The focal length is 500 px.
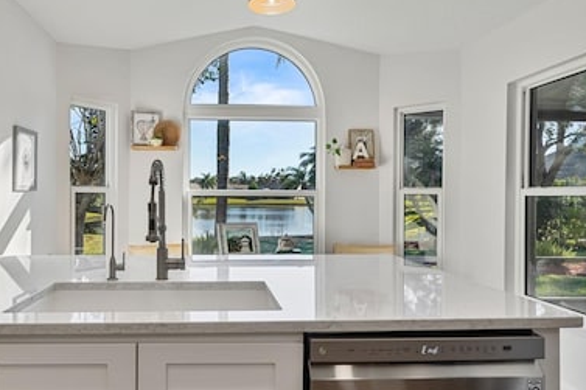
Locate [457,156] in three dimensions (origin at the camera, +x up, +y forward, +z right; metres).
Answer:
(0.32, 4.34, 1.34)

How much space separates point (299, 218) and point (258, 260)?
6.73 ft

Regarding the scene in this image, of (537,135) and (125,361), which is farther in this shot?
(537,135)

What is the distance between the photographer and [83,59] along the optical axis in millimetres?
4012

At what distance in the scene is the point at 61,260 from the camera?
2.31 metres

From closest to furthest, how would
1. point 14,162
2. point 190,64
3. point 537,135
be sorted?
1. point 14,162
2. point 537,135
3. point 190,64

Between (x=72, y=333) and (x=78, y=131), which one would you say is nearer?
(x=72, y=333)

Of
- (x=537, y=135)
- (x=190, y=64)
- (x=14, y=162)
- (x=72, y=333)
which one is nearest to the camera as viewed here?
(x=72, y=333)

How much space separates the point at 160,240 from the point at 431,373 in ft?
3.34

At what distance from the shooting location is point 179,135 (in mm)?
4285

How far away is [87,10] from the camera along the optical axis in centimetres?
338

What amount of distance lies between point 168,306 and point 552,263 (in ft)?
8.79

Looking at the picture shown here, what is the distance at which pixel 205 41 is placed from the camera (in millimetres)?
4379

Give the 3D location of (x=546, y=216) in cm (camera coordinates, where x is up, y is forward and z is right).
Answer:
(-14, 350, 164)

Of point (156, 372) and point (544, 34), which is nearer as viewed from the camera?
point (156, 372)

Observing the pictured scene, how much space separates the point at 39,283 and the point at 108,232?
2404mm

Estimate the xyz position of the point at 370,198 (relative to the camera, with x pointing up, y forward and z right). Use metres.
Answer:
(-0.03, 4.66, 0.68)

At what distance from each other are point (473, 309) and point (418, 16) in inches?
112

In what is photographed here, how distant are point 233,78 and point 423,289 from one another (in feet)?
10.5

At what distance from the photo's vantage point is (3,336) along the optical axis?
46.3 inches

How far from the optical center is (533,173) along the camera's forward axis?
3626 mm

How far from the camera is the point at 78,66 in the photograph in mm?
3988

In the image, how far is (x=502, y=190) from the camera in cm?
377
